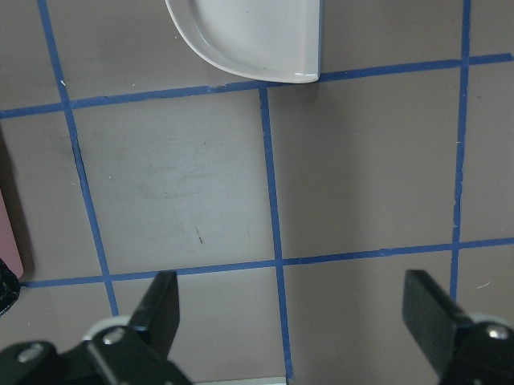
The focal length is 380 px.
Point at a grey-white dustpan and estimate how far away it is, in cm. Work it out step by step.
Pixel: (249, 36)
Opposite edges: (185, 41), (320, 41)
Size in the image = 320 - 185 = 135 px
Real size: about 15.2 cm
Distance from the camera = focal length * real size / size in the image = 380 * 15.2 / 135 = 42.8 cm
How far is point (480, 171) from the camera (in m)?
0.47
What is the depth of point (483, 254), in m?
0.51
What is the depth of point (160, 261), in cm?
50.8
